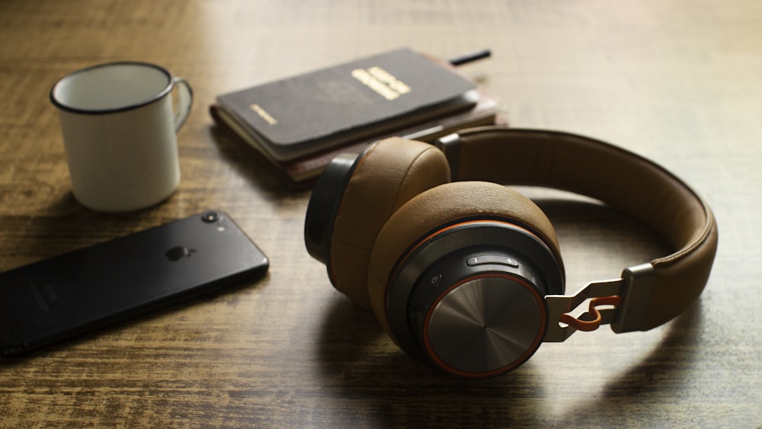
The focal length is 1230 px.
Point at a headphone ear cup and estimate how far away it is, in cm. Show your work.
Location: (443, 216)
Opposite edges: (370, 259), (526, 196)
Apparent span = √((526 − 370)² + (259 − 196)²) = 168 px
True span ≈ 7.3 cm
Depth = focal length × true span / apparent span = 1230 × 7.3 / 168 = 53.4 cm
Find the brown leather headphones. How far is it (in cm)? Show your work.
Location: (497, 242)
Opposite edges: (305, 236), (713, 248)
Apparent span = √((713 − 305)² + (248 − 236)²) = 408 px
True span ≈ 18.2 cm
Depth = focal length × true span / apparent span = 1230 × 18.2 / 408 = 54.9 cm
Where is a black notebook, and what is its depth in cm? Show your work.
Location: (347, 103)
Opposite edges: (238, 121), (471, 82)
Apparent span = √((471 − 238)² + (121 − 82)²) = 236 px
True span ≈ 14.3 cm
Depth = focal length × true span / apparent span = 1230 × 14.3 / 236 = 74.5 cm
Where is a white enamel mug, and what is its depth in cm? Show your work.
Location: (122, 133)
Opposite edges: (120, 63), (123, 211)
Apparent span = √((123 − 120)² + (211 − 63)²) = 148 px
True span ≈ 8.0 cm
Depth = focal length × true span / apparent span = 1230 × 8.0 / 148 = 66.5 cm
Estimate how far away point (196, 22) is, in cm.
93.2
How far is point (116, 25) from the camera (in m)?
0.923
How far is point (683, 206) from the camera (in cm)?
62.4
